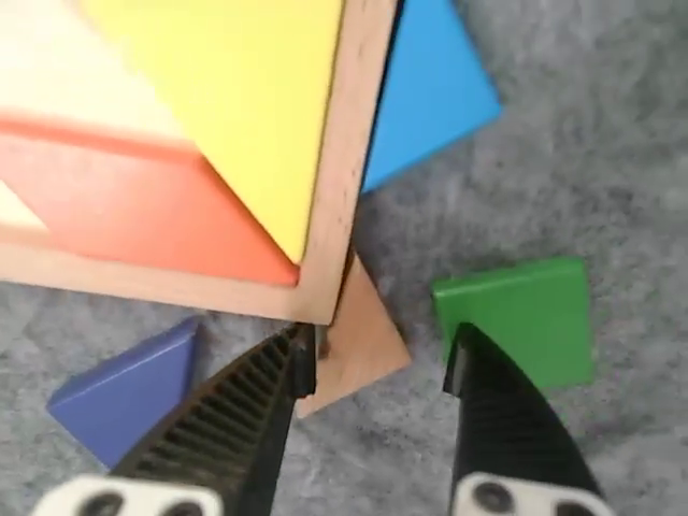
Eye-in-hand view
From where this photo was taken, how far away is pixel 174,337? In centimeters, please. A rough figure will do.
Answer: 12cm or so.
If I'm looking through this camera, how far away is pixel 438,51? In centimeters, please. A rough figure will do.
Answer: Its depth is about 9cm.
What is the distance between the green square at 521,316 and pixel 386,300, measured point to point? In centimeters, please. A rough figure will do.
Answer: About 3cm.
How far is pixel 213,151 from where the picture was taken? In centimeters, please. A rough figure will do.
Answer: It's 9cm away.
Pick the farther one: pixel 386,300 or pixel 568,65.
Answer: Looks like pixel 386,300.
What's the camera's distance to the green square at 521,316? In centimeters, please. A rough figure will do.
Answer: Roughly 11cm.
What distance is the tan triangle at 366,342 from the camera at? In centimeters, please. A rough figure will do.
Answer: 12cm.
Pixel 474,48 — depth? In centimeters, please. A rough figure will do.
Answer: Close to 9cm.
